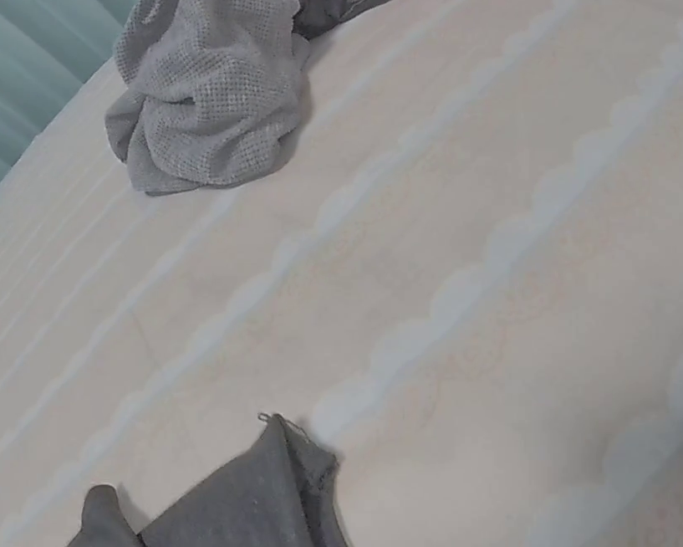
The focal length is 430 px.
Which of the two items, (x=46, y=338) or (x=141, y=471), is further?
(x=46, y=338)

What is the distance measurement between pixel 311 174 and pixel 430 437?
0.505ft

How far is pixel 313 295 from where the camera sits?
189mm

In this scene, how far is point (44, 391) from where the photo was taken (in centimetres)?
23.2

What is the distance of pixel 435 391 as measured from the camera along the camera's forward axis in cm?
14.3

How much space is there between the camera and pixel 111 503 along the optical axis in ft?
0.479

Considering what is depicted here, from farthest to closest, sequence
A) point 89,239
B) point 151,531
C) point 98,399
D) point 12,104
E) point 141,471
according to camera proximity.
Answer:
point 12,104, point 89,239, point 98,399, point 141,471, point 151,531

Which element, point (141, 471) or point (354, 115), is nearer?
point (141, 471)

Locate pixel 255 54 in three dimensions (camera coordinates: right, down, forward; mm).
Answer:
(-40, -128, 254)

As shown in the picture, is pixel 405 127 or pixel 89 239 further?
pixel 89 239

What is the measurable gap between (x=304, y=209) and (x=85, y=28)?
1.406 m

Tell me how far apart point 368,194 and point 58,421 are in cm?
21.1

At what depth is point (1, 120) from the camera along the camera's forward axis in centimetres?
111.6

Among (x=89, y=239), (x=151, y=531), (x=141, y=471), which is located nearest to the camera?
(x=151, y=531)

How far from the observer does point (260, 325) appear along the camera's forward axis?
0.189 meters

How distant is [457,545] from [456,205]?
12.7cm

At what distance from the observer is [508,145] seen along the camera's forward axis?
19.9cm

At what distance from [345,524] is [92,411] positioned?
15.8cm

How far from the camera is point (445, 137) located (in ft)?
0.717

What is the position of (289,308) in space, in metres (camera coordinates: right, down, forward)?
(-0.021, 0.014, 0.189)

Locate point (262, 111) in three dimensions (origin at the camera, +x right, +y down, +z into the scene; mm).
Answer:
(-38, -90, 245)

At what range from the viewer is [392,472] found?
130 mm

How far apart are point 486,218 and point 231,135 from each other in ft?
0.453
